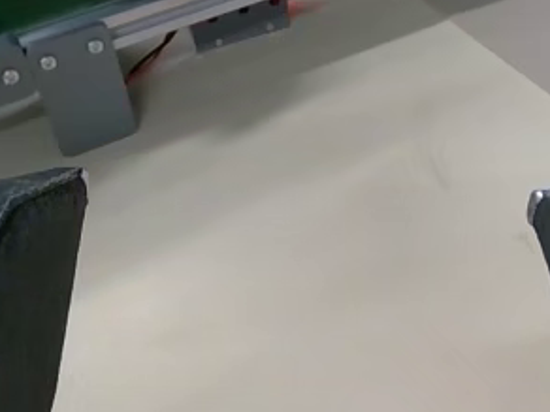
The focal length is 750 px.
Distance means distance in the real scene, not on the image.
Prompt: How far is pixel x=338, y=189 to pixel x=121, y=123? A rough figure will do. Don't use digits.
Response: One hundred eighteen millimetres.

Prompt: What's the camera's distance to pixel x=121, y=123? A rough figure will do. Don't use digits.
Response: Three hundred seventy-eight millimetres.

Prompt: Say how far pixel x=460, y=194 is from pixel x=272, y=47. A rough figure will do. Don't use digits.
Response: One hundred fifty-five millimetres.

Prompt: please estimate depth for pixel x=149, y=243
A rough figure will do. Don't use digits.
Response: Three hundred thirty millimetres.

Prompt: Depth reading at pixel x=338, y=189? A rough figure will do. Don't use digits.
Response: Three hundred forty-three millimetres.

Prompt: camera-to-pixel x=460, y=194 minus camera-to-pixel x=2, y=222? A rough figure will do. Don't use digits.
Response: Two hundred sixty-one millimetres.

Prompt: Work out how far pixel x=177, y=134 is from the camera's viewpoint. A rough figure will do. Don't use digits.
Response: Three hundred eighty-two millimetres.

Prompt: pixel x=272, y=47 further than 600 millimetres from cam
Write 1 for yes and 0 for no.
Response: 0

